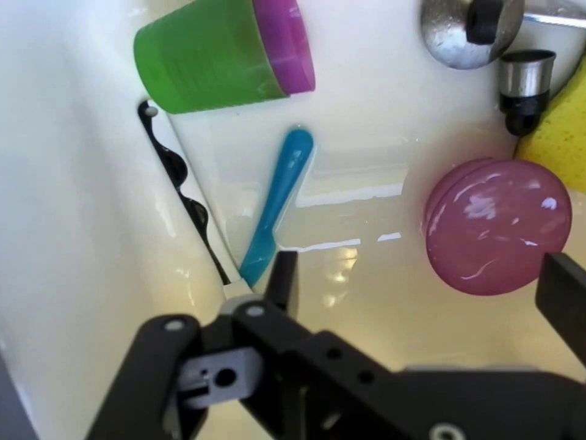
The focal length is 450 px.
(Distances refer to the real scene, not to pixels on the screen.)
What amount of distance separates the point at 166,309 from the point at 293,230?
0.132 meters

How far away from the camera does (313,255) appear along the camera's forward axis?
401 millimetres

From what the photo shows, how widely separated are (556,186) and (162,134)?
30.4 centimetres

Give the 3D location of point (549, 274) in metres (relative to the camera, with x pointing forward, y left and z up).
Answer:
(0.145, -0.087, -0.019)

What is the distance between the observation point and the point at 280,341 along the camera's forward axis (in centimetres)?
10.0

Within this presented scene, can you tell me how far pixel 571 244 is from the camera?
0.400 metres

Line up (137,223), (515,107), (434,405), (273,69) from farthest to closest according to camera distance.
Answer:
1. (137,223)
2. (515,107)
3. (273,69)
4. (434,405)

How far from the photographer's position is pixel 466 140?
1.181ft

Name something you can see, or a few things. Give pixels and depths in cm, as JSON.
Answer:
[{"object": "blue utensil", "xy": [278, 201], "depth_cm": 37.8}, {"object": "bowl", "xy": [497, 226], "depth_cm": 34.1}, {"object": "green cup", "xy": [210, 58], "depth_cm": 27.3}]

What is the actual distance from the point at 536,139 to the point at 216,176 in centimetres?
25.9

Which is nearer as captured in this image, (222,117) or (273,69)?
(273,69)

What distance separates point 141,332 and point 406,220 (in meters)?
0.312

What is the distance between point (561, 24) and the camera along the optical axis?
1.056 feet

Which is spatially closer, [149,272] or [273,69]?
[273,69]

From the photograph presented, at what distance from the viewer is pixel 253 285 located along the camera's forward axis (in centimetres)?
41.0

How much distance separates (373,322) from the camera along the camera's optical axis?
1.419ft

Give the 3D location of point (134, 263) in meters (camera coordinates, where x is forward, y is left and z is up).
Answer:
(0.373, 0.126, -0.035)

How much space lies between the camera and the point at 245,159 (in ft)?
1.194
